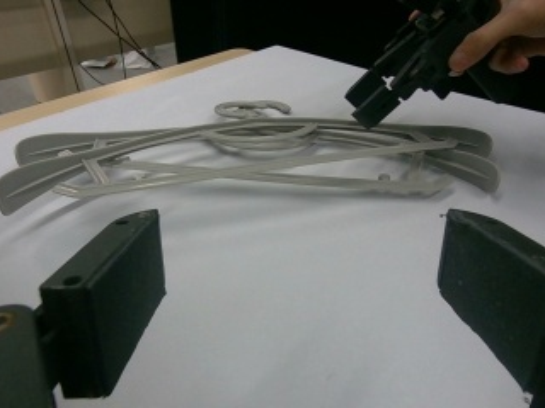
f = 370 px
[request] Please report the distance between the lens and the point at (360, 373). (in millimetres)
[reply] 198 millimetres
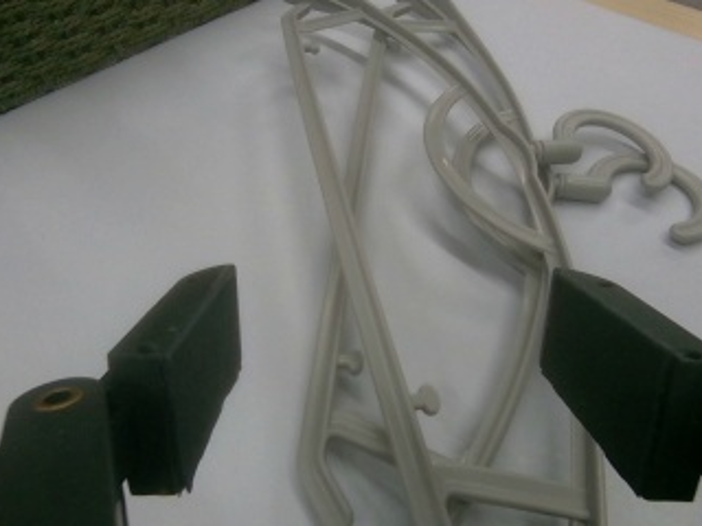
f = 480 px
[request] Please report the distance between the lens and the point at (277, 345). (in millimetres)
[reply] 205 millimetres
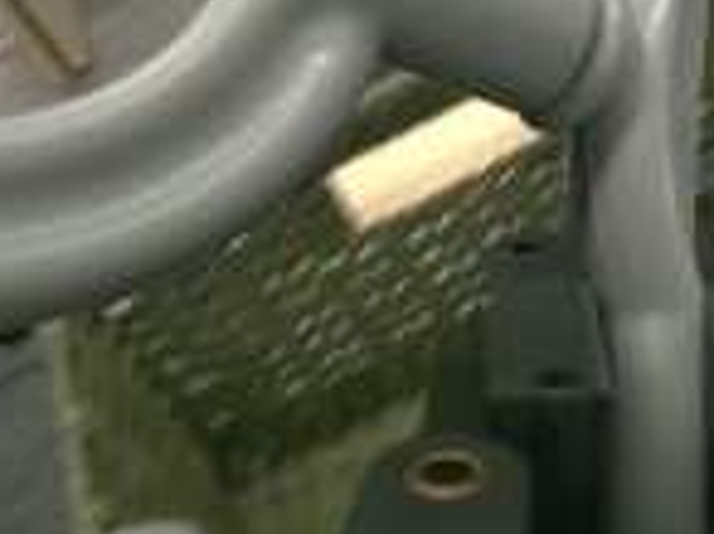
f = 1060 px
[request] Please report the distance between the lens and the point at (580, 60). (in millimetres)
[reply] 88 millimetres
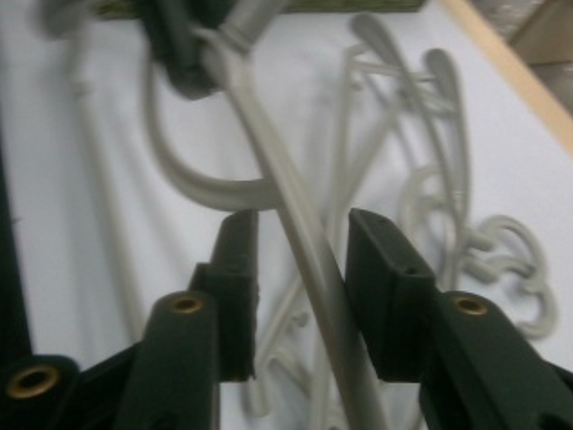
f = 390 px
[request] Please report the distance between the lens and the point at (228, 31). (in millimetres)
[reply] 124 millimetres
